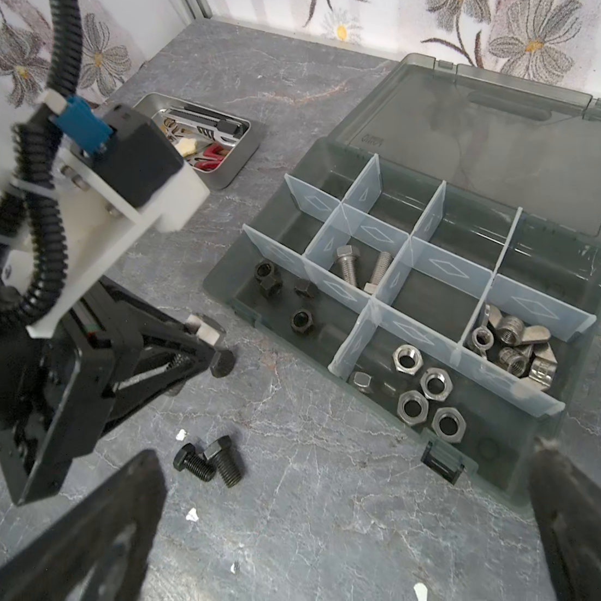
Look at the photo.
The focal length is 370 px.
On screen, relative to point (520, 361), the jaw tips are lower.
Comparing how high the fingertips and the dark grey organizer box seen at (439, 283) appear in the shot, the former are lower.
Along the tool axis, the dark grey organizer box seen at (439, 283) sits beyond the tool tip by 24 cm.
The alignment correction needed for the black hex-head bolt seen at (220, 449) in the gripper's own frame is 10 cm to the left and 17 cm down.
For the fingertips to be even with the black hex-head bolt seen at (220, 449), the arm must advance 14 cm.
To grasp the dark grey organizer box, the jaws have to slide right.
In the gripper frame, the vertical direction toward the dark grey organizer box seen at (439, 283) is down.
